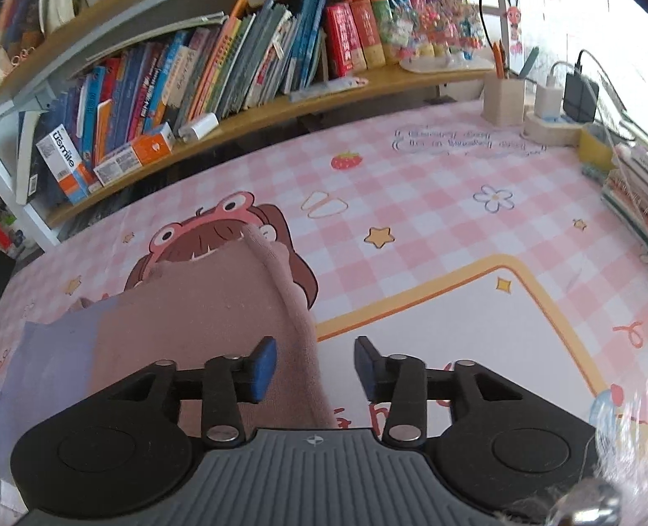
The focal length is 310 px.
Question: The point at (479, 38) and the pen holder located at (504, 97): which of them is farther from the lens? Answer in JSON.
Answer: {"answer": "point at (479, 38)"}

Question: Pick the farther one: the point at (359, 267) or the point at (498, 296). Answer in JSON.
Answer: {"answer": "point at (359, 267)"}

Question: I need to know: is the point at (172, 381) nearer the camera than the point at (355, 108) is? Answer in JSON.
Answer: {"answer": true}

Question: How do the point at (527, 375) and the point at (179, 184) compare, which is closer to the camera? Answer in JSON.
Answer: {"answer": "point at (527, 375)"}

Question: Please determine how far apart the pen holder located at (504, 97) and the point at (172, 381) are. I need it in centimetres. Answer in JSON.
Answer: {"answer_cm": 45.9}

